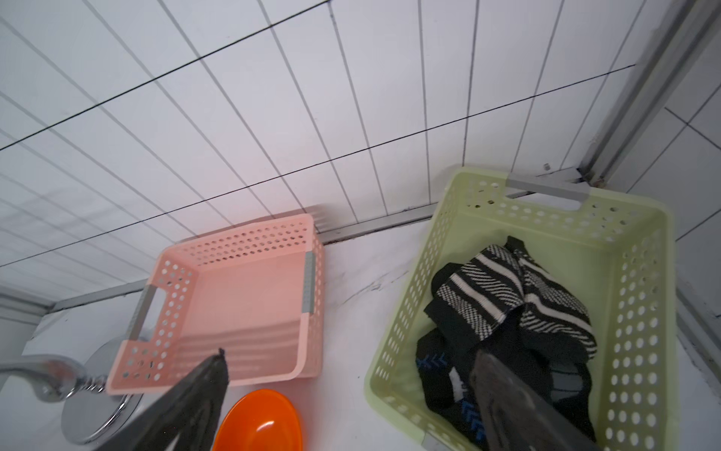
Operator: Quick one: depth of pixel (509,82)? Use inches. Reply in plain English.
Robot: Seen from the camera, pixel (509,82) lies at a depth of 11.5 in.
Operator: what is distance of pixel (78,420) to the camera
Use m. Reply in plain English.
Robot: Pixel (78,420) lies at roughly 0.398 m from the camera.
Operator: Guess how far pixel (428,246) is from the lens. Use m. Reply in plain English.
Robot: From the lens, pixel (428,246) is about 0.318 m away.
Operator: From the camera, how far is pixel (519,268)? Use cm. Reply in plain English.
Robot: Seen from the camera, pixel (519,268) lies at a depth of 29.5 cm.
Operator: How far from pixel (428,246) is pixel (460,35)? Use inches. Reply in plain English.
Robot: The direct distance between pixel (460,35) and pixel (428,246) works out to 8.4 in.
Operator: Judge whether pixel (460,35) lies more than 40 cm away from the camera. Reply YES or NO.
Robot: NO
